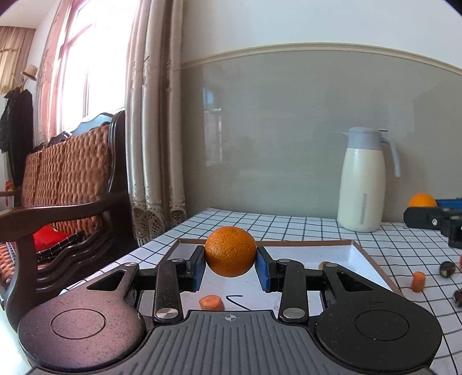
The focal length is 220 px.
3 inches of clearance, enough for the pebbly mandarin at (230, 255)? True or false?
True

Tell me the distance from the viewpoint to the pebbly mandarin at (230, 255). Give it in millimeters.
~132 millimeters

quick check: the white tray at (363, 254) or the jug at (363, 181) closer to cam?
The white tray

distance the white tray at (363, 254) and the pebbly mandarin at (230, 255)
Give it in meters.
~0.29 meters

